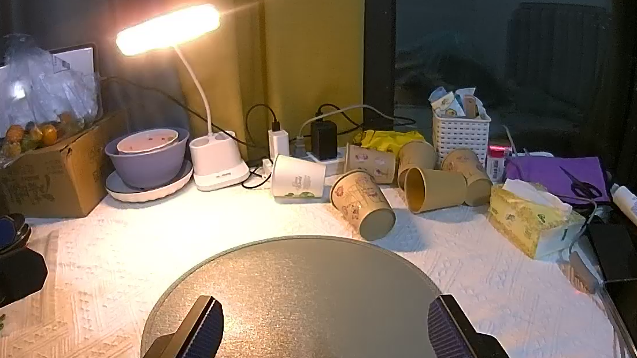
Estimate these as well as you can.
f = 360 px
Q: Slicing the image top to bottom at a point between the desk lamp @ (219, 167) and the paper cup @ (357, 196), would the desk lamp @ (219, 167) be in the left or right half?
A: Left
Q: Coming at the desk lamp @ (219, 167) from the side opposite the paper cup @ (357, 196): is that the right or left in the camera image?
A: Left
